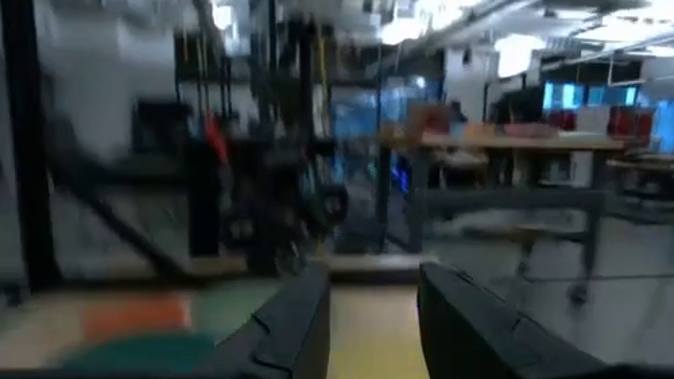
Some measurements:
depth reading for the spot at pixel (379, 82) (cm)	501
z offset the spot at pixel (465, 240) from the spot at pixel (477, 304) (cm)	289
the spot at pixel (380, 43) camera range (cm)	494
